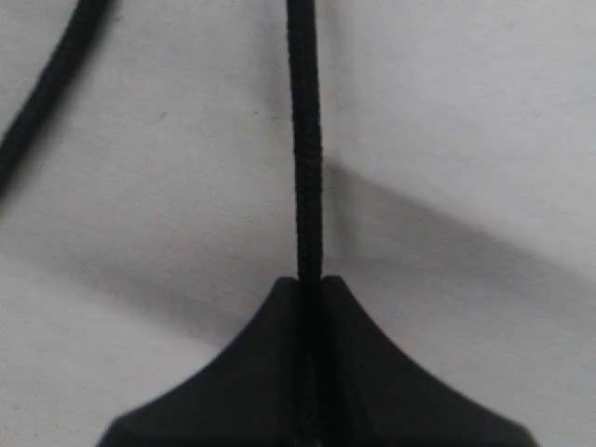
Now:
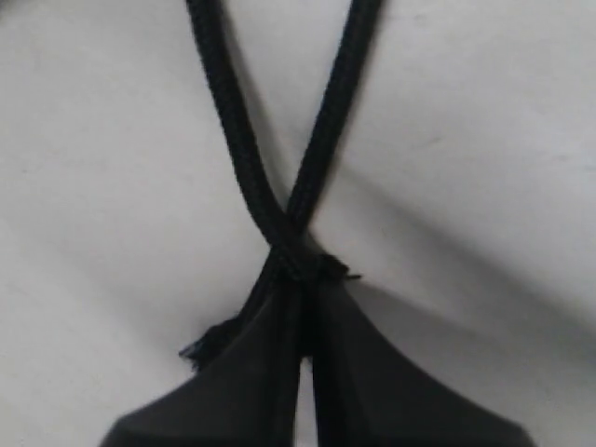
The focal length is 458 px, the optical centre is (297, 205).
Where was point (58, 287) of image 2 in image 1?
out of view
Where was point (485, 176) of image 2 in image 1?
[206, 138]
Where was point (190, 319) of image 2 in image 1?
[20, 309]
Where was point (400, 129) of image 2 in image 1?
[133, 114]
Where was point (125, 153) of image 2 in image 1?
out of view
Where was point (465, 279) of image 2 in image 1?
[219, 220]
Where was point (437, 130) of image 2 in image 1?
[160, 109]
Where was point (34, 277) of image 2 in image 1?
out of view
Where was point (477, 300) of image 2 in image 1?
[232, 233]
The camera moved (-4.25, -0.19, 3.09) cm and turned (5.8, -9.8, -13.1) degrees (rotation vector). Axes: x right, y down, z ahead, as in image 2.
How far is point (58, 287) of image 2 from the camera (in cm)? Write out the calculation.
Match in image 1: out of view, so can't triangulate
Estimated depth ≈ 15.4 cm
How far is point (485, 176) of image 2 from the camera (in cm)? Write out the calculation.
Match in image 1: (206, 138)
Lens distortion: small
With the camera's turn undone = (206, 138) rotated by (-5.8, 9.8, 13.1) degrees = (297, 176)
Parallax in x = 297 - 485 = -188 px
Pixels from centre = 297 - 297 = 0 px
Depth = (focal length · move right - pixels from centre · move ahead) / parallax = (458 · (-4.25) - 0 · 3.09) / (-188) = (-1946.5 - 0) / (-188) = -1946.5 / (-188) = 10.4 cm
